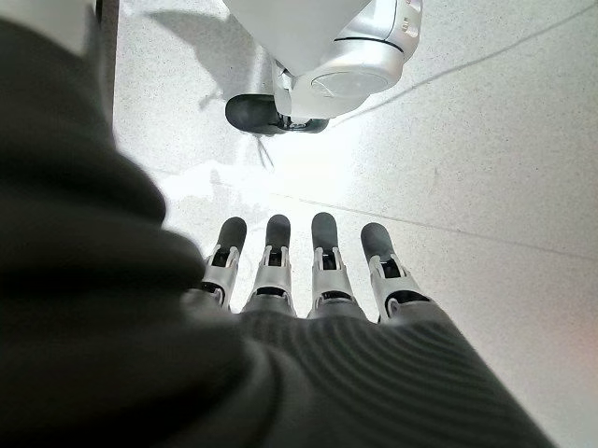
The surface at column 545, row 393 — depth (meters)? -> That's 0.673 m.
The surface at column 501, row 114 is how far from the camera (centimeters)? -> It's 50.1 cm away.
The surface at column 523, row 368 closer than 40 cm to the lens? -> No.
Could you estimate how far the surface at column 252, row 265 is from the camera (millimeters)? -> The surface at column 252, row 265 sits about 593 mm away.
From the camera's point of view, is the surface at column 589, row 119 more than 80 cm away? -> No.
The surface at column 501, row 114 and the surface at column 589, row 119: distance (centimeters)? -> Close to 16.6 cm.
